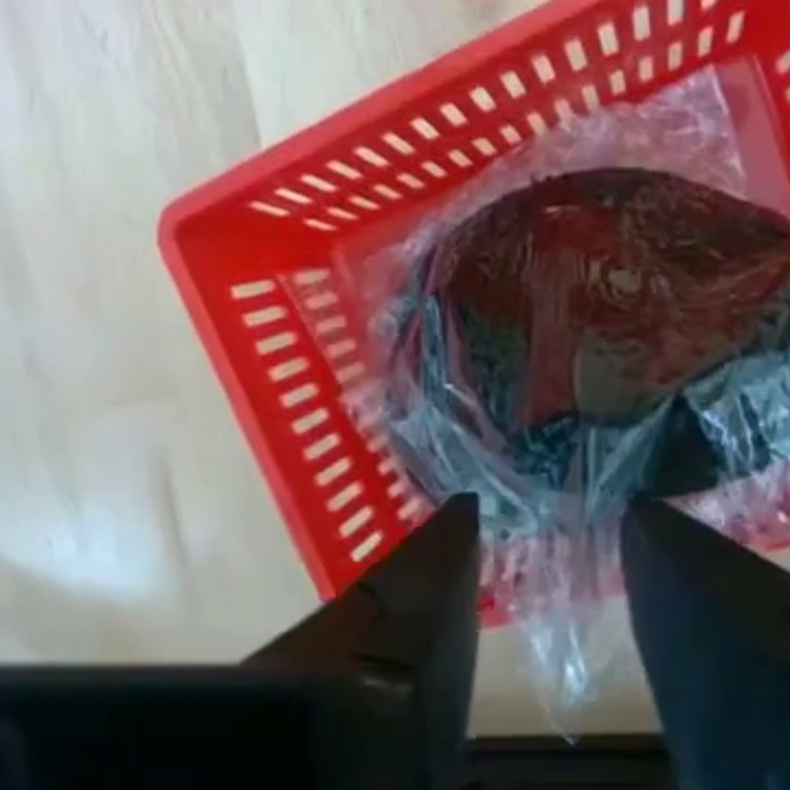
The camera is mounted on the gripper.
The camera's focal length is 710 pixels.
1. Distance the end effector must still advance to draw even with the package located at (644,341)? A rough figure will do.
2 cm
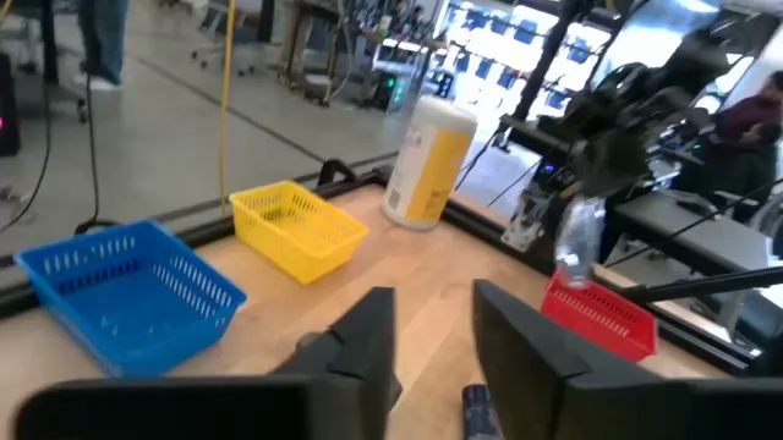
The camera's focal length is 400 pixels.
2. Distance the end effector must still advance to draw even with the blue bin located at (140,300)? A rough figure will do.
24 cm
